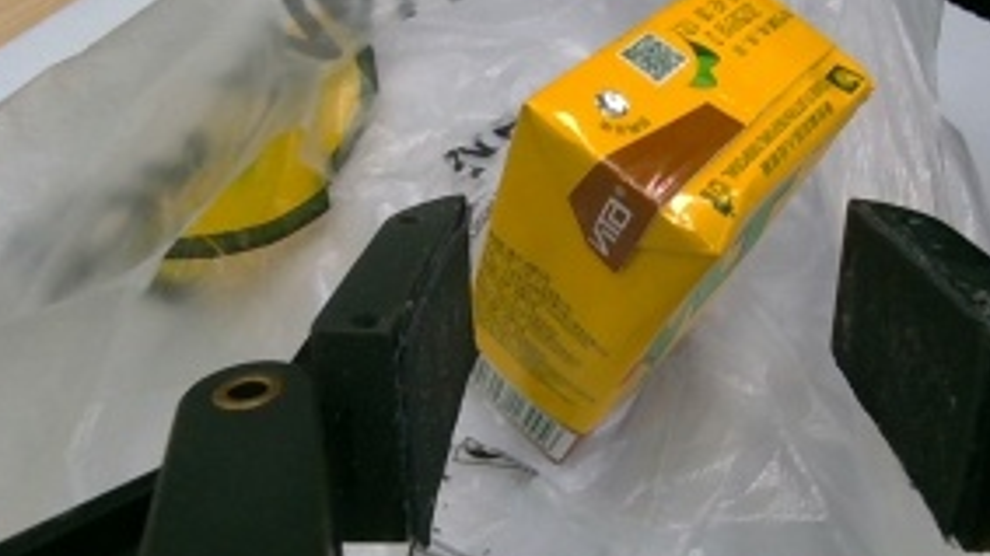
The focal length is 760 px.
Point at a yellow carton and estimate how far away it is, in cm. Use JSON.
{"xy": [669, 138], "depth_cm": 12.4}
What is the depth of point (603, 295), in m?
0.14
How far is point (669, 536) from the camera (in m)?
0.20
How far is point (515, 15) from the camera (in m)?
0.27
